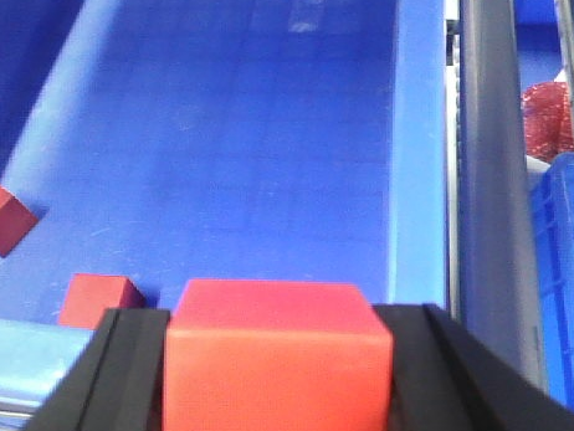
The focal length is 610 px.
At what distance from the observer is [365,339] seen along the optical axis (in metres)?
0.090

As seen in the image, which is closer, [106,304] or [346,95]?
[106,304]

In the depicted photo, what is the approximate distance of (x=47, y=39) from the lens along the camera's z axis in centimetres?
51.6

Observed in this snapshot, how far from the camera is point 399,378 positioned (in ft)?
0.301

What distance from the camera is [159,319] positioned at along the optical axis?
0.100 m

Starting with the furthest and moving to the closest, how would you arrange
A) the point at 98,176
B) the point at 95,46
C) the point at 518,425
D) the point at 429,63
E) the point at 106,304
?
the point at 95,46 → the point at 98,176 → the point at 106,304 → the point at 429,63 → the point at 518,425

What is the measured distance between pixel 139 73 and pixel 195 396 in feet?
1.425

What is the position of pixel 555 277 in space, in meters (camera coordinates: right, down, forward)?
(0.267, 0.061, 0.628)

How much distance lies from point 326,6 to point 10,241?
30.0 centimetres

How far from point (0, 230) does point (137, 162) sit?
10.1 centimetres

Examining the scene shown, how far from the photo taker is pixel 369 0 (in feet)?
1.610

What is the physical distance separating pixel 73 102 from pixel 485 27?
315 mm

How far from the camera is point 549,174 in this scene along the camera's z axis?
0.660 meters

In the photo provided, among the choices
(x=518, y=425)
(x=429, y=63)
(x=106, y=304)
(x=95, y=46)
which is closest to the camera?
(x=518, y=425)

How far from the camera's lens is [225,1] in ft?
1.705

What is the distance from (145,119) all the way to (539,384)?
31.5cm

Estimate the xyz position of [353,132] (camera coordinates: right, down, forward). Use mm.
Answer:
(46, -58, 425)

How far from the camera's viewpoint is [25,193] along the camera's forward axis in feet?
1.433

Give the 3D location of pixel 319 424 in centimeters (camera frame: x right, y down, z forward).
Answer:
(0.5, 3.1, 9.3)

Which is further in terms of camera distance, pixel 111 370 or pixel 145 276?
pixel 145 276

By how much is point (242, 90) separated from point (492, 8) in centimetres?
19.0

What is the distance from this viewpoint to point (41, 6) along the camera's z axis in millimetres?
512

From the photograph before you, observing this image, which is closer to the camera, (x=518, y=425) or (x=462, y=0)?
(x=518, y=425)
